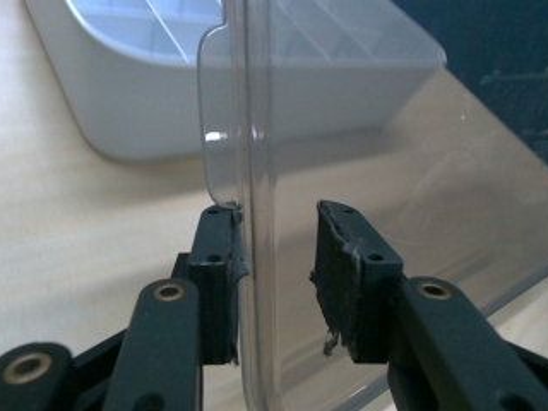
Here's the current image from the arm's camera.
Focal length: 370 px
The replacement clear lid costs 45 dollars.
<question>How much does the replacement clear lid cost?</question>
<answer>The replacement clear lid costs 45 dollars.</answer>
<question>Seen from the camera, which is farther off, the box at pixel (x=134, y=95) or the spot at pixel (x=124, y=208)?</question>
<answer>The spot at pixel (x=124, y=208).</answer>
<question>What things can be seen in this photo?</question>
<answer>A black two-fingered gripper, a clear plastic piece, a whitish container with dividers and a pale wood-like surface are in view.</answer>
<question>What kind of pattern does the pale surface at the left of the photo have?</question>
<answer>It has a faint, light wood-grain pattern.</answer>
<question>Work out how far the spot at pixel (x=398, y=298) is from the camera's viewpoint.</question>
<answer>7.3 centimeters.</answer>
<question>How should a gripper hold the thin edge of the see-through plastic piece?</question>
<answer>Gently, with light, even pressure.</answer>
